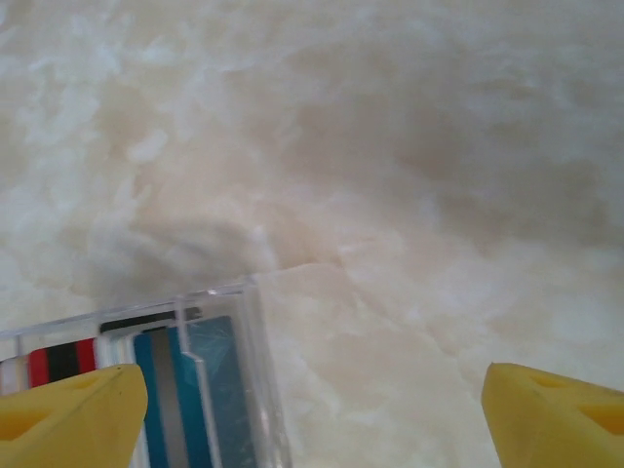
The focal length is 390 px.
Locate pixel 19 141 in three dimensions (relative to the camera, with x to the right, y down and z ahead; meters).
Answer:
(-0.181, -0.060, 0.235)

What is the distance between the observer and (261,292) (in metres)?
0.199

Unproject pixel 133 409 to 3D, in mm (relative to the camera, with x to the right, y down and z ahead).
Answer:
(-42, 40, 88)

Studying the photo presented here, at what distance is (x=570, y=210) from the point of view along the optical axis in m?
0.178

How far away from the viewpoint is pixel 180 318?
0.162 m

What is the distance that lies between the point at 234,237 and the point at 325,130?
7.4 centimetres

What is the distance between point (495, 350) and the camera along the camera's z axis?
0.580 ft

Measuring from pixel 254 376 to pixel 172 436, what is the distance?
5.5cm

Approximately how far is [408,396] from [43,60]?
28.9 cm

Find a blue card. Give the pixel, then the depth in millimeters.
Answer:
(185, 390), 154 millimeters

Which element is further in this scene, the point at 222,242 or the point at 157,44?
the point at 157,44

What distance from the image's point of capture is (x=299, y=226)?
0.199 metres

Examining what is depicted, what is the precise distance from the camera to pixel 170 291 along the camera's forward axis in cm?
20.7

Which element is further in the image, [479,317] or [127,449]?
[479,317]

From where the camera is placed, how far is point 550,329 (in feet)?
0.571

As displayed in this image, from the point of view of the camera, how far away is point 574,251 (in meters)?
0.176

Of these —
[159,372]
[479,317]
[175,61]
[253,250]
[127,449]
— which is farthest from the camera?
[175,61]

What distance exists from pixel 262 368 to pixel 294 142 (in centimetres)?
11.8
